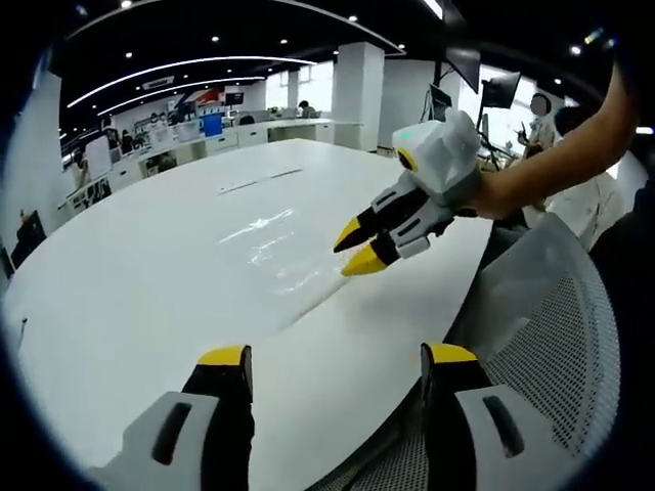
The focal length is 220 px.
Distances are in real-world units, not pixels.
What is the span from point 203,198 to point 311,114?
4.859 metres

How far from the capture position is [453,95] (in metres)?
3.161

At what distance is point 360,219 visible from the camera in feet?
0.825

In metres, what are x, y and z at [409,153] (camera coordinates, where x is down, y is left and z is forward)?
(-0.080, -0.066, 0.167)

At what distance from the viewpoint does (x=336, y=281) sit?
11.18 inches

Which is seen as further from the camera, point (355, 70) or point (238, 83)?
point (238, 83)

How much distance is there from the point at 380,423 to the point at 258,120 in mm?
4541

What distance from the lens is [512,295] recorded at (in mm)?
203

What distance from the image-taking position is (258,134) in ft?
7.612

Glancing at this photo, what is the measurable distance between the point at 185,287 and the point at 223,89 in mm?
7579

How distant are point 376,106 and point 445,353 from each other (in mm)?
4777

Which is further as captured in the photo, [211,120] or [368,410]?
[211,120]

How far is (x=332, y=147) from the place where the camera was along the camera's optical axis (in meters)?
1.062

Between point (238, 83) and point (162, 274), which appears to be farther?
point (238, 83)

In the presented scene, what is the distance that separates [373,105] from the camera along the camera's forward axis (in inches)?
146.03

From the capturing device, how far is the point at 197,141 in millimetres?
1871

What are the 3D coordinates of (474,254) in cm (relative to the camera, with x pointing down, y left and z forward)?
(1.5, -26.8, 35.1)
